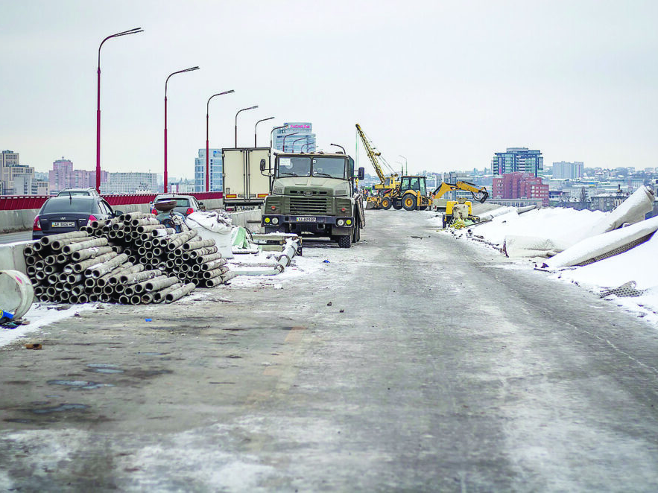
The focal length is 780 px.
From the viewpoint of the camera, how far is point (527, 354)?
8011 millimetres

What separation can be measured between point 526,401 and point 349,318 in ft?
15.3

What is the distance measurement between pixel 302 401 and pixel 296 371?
3.79 feet

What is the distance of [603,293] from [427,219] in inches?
1612

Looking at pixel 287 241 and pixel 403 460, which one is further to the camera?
pixel 287 241

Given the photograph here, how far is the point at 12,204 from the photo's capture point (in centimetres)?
3810

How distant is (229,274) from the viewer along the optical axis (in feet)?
49.4

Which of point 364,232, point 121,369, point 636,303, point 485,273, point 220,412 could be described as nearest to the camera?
point 220,412

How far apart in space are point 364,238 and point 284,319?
795 inches

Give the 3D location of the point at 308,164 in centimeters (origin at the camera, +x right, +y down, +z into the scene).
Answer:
(-63, -256, 2433)

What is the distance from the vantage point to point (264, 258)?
19095 millimetres

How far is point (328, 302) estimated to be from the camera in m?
12.1

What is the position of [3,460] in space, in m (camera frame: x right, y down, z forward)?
(-1.92, 1.27, 4.62)

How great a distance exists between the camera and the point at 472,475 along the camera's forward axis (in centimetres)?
436

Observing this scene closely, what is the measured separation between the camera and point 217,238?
17862 mm

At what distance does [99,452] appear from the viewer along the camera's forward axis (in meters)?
4.78

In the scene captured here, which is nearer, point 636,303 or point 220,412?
point 220,412

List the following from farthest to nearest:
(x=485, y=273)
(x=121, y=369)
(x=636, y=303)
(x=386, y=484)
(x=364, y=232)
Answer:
(x=364, y=232)
(x=485, y=273)
(x=636, y=303)
(x=121, y=369)
(x=386, y=484)

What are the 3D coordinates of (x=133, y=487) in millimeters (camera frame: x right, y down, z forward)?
(-1049, 1291, 4172)

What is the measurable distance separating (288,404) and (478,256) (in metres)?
17.5

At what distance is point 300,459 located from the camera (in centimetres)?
462

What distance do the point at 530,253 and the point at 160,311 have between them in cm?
1352

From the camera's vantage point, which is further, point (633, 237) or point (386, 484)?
point (633, 237)
